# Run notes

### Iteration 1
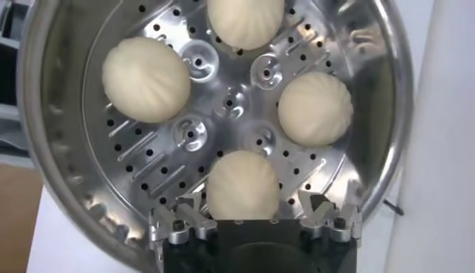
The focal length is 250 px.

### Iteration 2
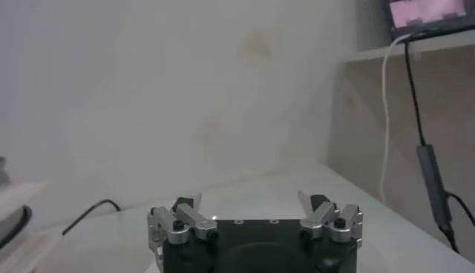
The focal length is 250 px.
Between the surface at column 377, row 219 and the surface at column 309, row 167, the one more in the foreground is the surface at column 377, row 219.
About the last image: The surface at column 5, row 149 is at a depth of 542 millimetres.
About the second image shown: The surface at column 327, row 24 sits 602 millimetres from the camera.
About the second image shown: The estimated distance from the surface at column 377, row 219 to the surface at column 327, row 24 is 463 millimetres.
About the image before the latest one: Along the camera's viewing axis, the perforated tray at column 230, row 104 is 255 millimetres out.
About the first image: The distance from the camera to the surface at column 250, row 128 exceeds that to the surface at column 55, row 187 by 88 millimetres.
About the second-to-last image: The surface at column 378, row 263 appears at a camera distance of 442 millimetres.
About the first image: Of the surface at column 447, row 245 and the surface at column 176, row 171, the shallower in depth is the surface at column 176, row 171.
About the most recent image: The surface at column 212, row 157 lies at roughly 619 millimetres from the camera.
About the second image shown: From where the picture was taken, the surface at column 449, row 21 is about 583 millimetres away.
